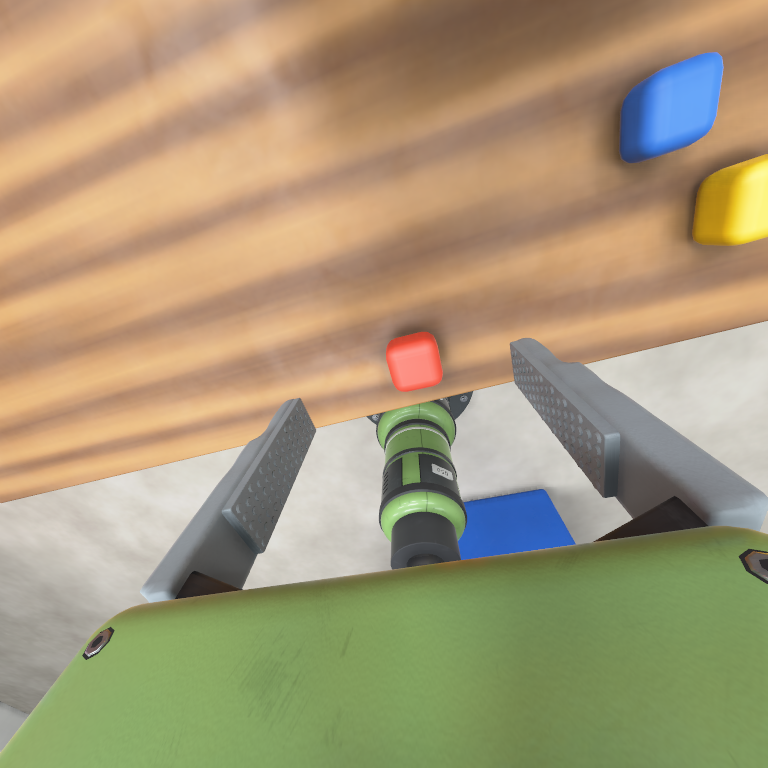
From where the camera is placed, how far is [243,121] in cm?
15.4

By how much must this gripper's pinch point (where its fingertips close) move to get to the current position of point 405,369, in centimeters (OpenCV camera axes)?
(0.4, -1.2, 3.8)

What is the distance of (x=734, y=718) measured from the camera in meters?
0.024

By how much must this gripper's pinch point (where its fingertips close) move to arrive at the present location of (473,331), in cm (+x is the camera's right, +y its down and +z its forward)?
(5.1, -3.9, 5.3)

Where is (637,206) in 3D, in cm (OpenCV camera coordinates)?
(14.1, -9.8, 16.2)

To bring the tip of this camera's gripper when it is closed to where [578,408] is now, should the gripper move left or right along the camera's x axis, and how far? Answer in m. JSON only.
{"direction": "right", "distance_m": 0.044}

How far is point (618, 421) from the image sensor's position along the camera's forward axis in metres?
0.072

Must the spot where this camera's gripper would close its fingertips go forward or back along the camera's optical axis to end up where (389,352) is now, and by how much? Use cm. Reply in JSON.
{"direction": "forward", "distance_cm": 3.7}

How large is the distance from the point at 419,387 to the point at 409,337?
1.31 inches

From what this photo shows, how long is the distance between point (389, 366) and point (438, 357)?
0.031 meters

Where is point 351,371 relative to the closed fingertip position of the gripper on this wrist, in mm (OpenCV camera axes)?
(-34, -13, 72)

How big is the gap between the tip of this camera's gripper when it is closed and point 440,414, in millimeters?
583

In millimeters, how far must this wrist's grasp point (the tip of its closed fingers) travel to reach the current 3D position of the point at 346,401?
93

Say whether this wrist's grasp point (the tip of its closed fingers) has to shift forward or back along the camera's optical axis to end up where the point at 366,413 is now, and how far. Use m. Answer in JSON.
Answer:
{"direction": "forward", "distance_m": 0.088}

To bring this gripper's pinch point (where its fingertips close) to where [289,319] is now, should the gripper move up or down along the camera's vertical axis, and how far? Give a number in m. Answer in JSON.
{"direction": "up", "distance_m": 0.048}

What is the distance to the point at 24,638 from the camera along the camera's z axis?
2.204 meters

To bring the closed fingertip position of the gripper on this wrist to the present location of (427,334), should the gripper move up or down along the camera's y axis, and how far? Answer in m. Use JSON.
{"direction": "up", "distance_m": 0.035}

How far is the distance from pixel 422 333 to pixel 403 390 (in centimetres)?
3.9

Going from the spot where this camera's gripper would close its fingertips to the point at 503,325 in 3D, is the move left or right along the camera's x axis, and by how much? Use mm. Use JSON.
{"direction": "right", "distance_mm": 70}

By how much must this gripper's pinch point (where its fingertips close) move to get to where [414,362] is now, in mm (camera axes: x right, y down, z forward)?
(9, -17, 35)
